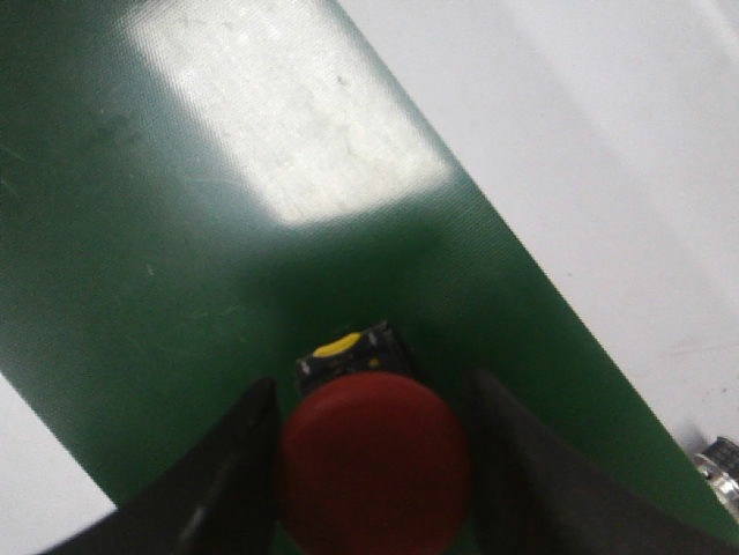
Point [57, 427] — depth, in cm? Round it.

Approx. 17 centimeters.

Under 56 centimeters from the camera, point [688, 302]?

Yes.

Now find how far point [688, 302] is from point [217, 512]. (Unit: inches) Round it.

Approx. 10 inches.

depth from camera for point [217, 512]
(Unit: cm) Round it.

Approx. 7 centimeters.

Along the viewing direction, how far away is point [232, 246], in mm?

Approx. 174 millimeters.

